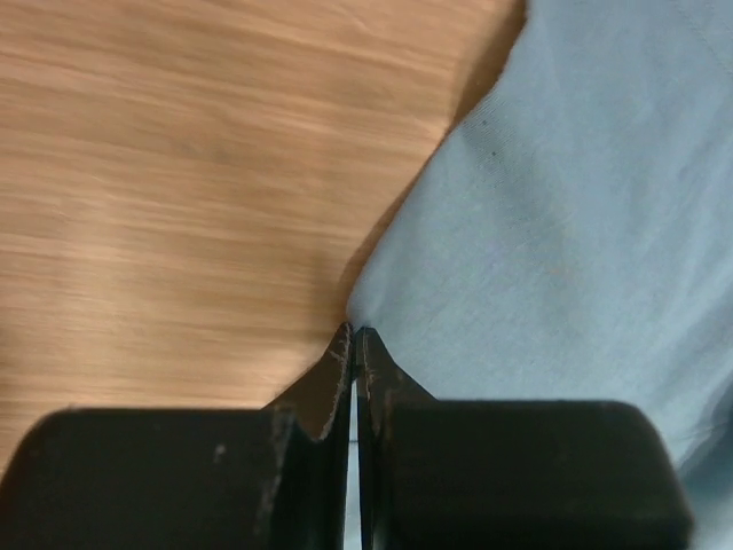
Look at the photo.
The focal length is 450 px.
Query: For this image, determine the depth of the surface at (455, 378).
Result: Somewhere near 16.6 cm.
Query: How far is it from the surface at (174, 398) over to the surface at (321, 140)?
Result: Straight line: 9.7 cm.
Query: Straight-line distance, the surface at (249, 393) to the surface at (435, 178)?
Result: That's roughly 9.5 cm.
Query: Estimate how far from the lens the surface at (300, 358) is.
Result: Roughly 15.3 cm.
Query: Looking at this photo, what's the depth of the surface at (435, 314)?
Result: The depth is 15.4 cm.
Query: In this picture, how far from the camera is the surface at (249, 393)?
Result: 15.4 cm from the camera.
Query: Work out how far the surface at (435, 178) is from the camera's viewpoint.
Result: About 13.8 cm from the camera.
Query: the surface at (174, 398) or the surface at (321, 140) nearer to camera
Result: The surface at (321, 140).
